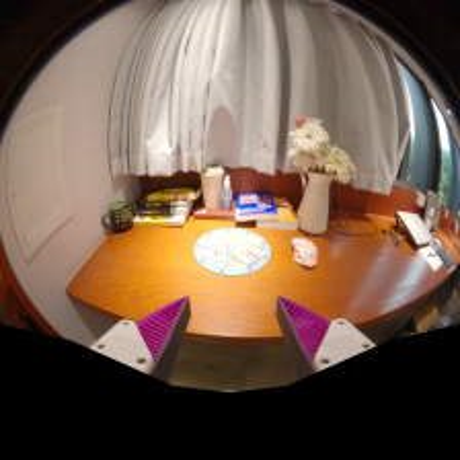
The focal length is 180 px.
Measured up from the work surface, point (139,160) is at 24.8 centimeters.
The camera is 32.1 centimeters above the work surface.
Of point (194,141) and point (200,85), point (194,141) is lower.
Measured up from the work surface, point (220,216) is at 1.6 centimeters.
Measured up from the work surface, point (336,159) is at 27.5 centimeters.
